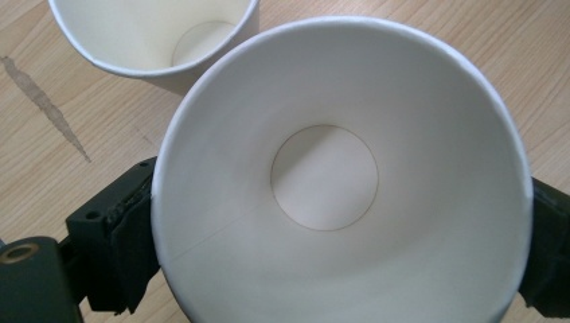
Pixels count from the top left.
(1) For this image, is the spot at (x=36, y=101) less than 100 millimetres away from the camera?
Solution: no
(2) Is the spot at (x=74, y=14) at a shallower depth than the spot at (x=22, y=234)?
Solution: yes
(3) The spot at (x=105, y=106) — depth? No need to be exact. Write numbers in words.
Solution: one hundred seventy-nine millimetres
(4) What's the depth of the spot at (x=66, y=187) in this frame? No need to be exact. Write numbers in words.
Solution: one hundred seventy-five millimetres
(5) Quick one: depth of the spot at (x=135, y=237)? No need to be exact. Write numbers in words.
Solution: sixty-six millimetres
